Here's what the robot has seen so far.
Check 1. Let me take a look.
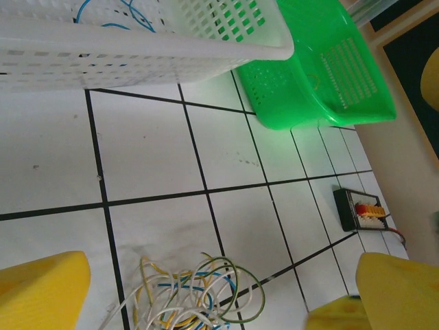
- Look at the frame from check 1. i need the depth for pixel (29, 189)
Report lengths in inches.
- 6.8 inches from the camera.
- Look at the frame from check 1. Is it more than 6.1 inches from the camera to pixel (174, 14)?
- yes
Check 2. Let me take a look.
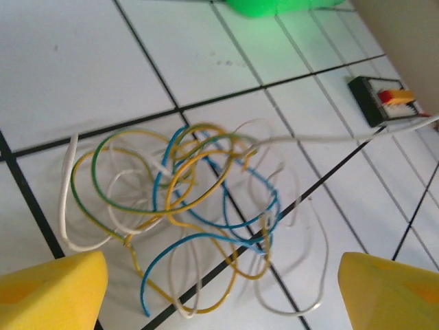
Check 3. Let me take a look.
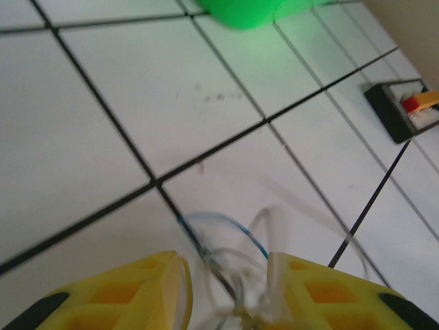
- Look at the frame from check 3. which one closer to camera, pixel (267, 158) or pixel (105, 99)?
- Pixel (105, 99) is nearer.
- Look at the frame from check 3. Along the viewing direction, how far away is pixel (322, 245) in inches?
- About 6.8 inches from the camera.
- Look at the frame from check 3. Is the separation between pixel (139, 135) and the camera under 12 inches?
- yes
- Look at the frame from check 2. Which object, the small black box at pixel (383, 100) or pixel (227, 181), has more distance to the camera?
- I think the small black box at pixel (383, 100).
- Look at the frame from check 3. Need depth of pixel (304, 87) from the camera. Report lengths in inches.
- 9.6 inches.
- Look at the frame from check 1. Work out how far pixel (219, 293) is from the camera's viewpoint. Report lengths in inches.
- I'd estimate 9.3 inches.
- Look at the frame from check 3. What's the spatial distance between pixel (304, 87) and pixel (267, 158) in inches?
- Somewhere around 3.9 inches.
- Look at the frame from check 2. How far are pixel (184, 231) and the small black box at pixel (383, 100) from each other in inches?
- Looks like 12.9 inches.
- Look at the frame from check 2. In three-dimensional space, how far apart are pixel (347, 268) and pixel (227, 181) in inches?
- Best guess: 4.1 inches.
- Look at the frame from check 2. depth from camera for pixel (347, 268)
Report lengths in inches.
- Looks like 3.5 inches.
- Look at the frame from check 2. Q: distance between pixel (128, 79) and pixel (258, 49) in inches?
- About 5.9 inches.
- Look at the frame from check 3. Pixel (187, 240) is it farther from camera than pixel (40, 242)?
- yes
